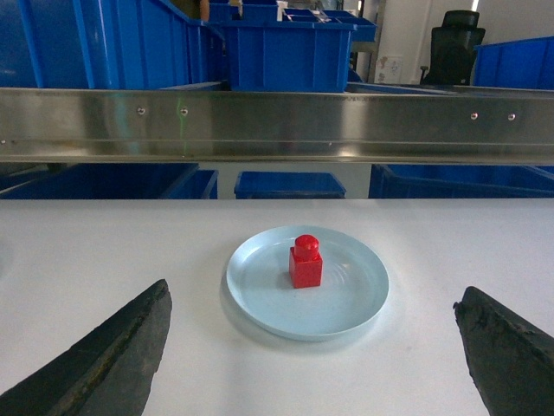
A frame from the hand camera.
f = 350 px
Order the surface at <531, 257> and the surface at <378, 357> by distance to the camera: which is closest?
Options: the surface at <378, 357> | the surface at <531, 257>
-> the surface at <378, 357>
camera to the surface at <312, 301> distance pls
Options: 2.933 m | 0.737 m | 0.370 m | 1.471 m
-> 0.370 m
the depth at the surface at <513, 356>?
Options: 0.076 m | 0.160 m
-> 0.076 m
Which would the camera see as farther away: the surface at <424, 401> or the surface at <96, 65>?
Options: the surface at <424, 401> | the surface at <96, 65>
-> the surface at <96, 65>
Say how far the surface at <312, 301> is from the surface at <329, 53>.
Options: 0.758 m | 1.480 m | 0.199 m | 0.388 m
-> 0.758 m
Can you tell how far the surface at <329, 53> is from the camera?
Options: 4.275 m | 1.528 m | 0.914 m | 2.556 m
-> 0.914 m
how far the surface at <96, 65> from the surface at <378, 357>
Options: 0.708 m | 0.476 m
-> 0.476 m
